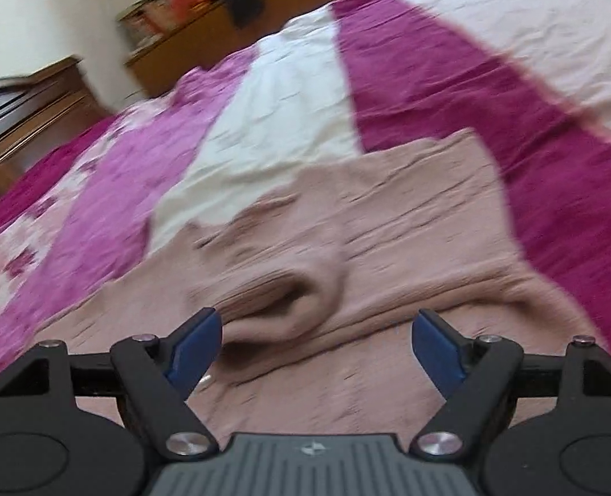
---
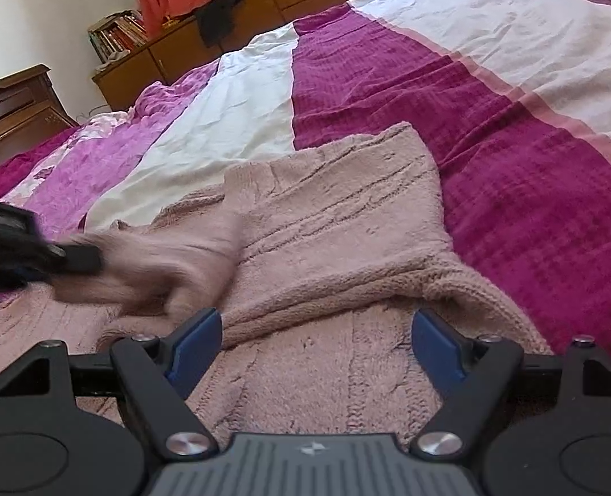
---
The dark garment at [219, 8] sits 197.7cm from the camera.
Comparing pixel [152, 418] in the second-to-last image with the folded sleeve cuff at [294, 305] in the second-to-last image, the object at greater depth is the folded sleeve cuff at [294, 305] in the second-to-last image.
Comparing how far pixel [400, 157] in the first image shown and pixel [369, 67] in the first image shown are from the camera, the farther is pixel [369, 67] in the first image shown.
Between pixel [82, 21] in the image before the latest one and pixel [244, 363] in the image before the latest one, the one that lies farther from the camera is pixel [82, 21] in the image before the latest one.
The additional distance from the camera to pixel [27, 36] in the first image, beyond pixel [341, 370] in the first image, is 131.6cm.
